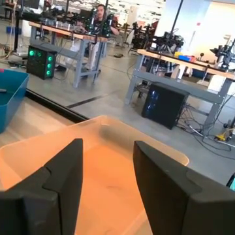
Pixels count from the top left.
Query: Based on this photo, what's the distance between the orange bin seen at (x=100, y=164) and pixel (x=173, y=47)? (in m) Digits only.
Result: 3.25
Query: Measure the straight-line distance from pixel (x=190, y=110) to pixel (x=164, y=49). (in m) Digits only.
Result: 0.96
Query: camera to the orange bin seen at (x=100, y=164) distance pls
(in m) Digits only.
Result: 0.41
Query: Depth-wise, which is further back, pixel (x=190, y=110) or pixel (x=71, y=139)?
Result: pixel (x=190, y=110)
Query: What's the distance from my viewpoint to pixel (x=173, y=47)? (in m) Digits only.
Result: 3.32
Query: quick check: pixel (x=181, y=70) or pixel (x=164, y=137) closer to cam?
Result: pixel (x=164, y=137)
Query: need distance pixel (x=71, y=139) to pixel (x=164, y=137)
(in m) Digits only.
Result: 2.37
Query: how far away is pixel (x=92, y=173) from the camera in this shot
(in m) Digits only.
Result: 0.38
